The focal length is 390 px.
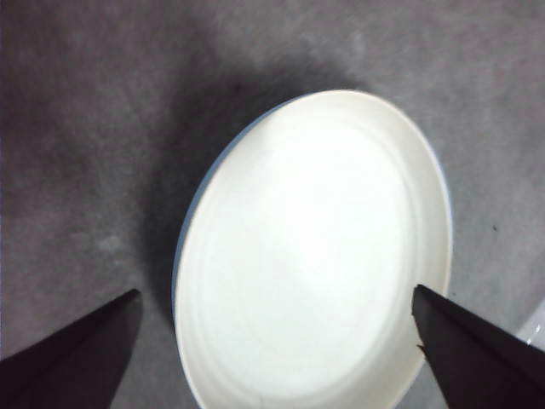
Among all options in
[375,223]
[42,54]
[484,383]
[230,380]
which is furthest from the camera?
[375,223]

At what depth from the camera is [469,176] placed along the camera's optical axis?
0.320 meters

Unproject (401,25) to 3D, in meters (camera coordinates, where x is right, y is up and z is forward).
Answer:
(0.082, 0.120, 0.259)

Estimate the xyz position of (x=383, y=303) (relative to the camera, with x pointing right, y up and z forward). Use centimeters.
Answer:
(7.3, -6.9, 27.1)

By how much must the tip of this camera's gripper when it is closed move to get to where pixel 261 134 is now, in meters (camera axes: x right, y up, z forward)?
(-0.009, 0.064, 0.062)

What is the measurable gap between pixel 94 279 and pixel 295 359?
0.127 metres

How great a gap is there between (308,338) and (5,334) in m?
0.158

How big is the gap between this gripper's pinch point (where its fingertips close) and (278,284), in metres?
0.102

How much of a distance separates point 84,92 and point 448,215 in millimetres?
231

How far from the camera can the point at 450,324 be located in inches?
3.86

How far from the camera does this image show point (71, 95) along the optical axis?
0.167 m

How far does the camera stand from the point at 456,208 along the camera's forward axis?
316 mm

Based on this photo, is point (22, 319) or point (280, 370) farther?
point (280, 370)

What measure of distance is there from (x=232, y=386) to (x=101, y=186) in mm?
127

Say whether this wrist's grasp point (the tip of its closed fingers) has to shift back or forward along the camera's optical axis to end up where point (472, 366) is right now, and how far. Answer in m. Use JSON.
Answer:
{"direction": "back", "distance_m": 0.033}

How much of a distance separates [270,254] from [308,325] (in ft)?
0.187

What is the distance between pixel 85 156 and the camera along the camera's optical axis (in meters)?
0.173

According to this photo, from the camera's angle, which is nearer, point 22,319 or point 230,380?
point 22,319

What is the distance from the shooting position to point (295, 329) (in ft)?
0.772

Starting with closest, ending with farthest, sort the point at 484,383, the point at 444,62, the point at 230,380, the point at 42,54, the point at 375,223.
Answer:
1. the point at 484,383
2. the point at 42,54
3. the point at 230,380
4. the point at 375,223
5. the point at 444,62

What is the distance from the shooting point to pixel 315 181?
0.744ft

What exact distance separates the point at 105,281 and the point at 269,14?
0.527 ft

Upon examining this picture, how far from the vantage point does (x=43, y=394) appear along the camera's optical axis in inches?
3.12

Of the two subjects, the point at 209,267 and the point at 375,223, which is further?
the point at 375,223

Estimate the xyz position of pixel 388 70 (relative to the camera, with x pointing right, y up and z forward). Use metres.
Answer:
(0.073, 0.090, 0.259)

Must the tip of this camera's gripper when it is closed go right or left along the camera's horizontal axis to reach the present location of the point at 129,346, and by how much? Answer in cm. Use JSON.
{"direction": "left", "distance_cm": 4.5}

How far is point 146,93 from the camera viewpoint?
182mm
